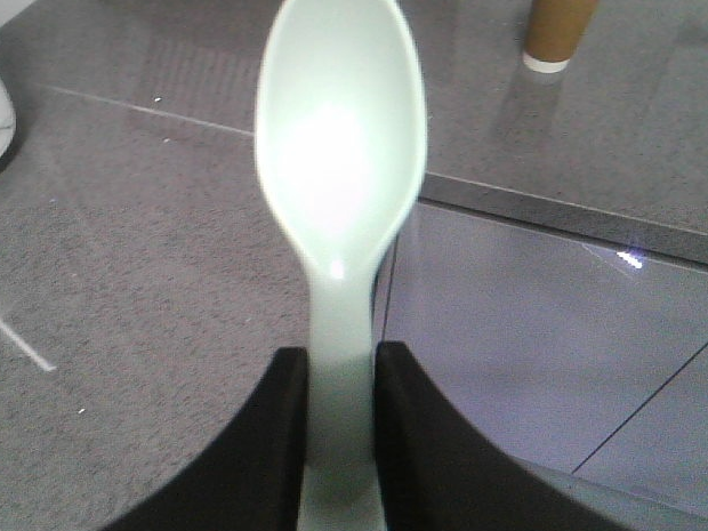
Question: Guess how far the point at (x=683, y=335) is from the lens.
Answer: Approximately 28.5in.

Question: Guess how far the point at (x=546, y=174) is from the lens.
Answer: Approximately 26.1in.

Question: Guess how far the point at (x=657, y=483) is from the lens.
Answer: Approximately 41.3in.

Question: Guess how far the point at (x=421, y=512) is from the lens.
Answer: Approximately 2.8in.

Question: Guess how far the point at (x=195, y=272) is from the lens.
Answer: Approximately 22.8in.

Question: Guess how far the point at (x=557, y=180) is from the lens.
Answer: Approximately 25.8in.

